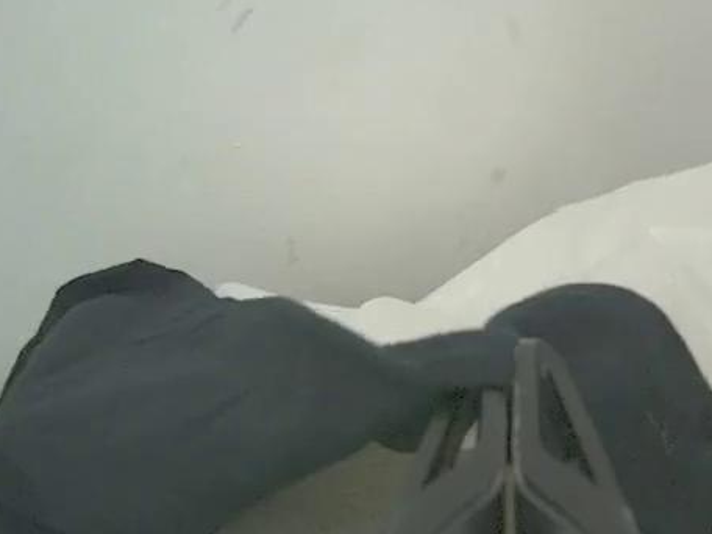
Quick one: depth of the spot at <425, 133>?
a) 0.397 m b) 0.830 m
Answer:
a
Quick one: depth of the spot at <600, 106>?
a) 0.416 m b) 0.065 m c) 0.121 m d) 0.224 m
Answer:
a
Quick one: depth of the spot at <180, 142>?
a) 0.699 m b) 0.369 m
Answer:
b
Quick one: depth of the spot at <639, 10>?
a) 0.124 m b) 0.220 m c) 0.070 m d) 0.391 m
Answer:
d
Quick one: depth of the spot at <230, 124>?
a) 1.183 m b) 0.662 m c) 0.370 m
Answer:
c
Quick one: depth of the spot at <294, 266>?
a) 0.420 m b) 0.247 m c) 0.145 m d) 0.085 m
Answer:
a
